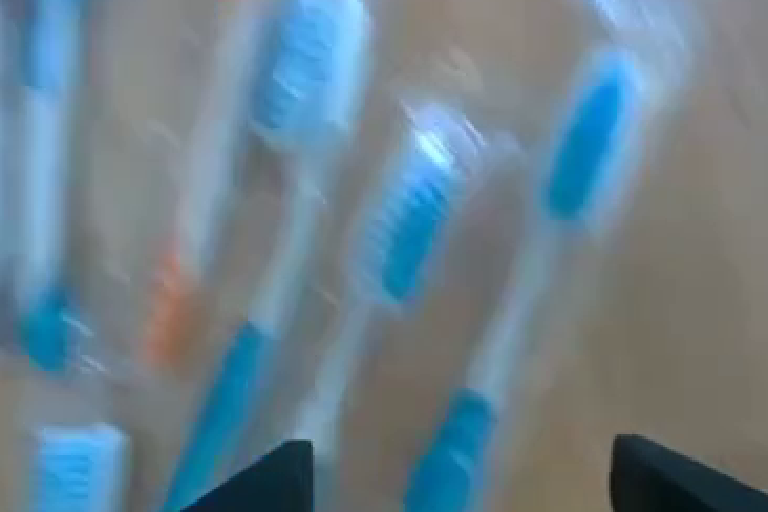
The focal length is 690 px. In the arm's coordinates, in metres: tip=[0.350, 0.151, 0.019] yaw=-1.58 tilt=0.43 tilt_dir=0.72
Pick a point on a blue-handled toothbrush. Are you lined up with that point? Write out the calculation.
Blue-handled toothbrush: at (448, 489)
Where the gripper would land: (506, 445)
Offset right in the picture ≈ -0.012 m
Offset up in the picture ≈ -0.009 m
Picture right, in the arm's axes = (cos(yaw), sin(yaw)) = (cos(-1.58), sin(-1.58)) = (-0.009, -1.000)
Picture up, in the arm's axes = (-sin(yaw), cos(yaw)) = (1.000, -0.009)
Move = offset right * picture right + offset up * picture up = -0.012 * (-0.009, -1.000) + (-0.009) * (1.000, -0.009) = (-0.009, 0.012) m
Target = tip + move = (0.350, 0.151) + (-0.009, 0.012) = (0.341, 0.163) m
Length of the move = sqrt((-0.009)^2 + 0.012^2) = 0.015 m
Lined up (within 0.02 m)? 0.015 < 0.02, so yes
